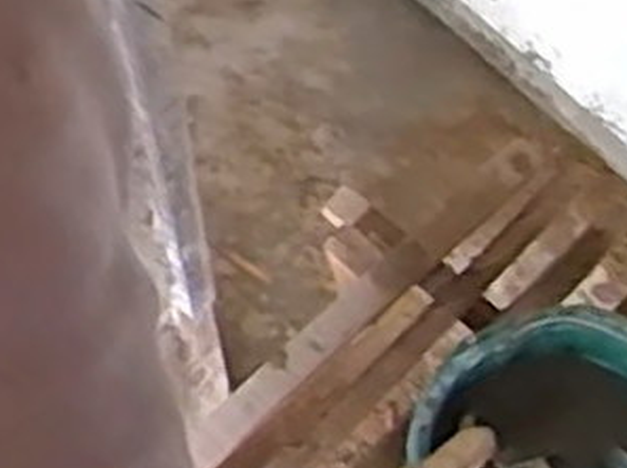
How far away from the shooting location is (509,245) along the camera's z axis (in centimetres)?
133.0

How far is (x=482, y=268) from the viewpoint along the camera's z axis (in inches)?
51.85

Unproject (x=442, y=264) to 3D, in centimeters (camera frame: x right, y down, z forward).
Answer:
(12.8, 3.1, 134.0)

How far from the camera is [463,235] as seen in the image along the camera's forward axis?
1361mm

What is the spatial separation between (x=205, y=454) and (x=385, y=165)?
876 mm

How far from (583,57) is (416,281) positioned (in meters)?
0.794

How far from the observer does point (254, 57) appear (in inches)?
87.90

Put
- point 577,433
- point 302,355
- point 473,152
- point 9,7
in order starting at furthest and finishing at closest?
point 473,152
point 302,355
point 577,433
point 9,7

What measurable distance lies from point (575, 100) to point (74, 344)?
6.370ft

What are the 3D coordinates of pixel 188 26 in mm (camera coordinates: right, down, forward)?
(-210, -349, 2279)

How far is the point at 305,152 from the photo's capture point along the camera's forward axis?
215.9 centimetres

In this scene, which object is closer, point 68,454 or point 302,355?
point 68,454

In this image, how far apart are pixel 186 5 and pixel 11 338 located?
2133mm

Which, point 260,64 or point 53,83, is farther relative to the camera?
point 260,64

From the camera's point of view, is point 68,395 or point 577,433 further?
point 577,433

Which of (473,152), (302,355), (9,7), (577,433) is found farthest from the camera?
(473,152)

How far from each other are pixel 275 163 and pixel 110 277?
1.944m

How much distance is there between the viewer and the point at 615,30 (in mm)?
1914

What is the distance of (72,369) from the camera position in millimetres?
221

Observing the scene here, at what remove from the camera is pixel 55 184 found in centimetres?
21.4

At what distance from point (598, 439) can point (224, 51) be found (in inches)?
50.76

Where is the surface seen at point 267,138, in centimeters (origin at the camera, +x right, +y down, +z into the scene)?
(-7.6, -15.5, 219.0)

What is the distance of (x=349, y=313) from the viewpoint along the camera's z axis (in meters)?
1.283
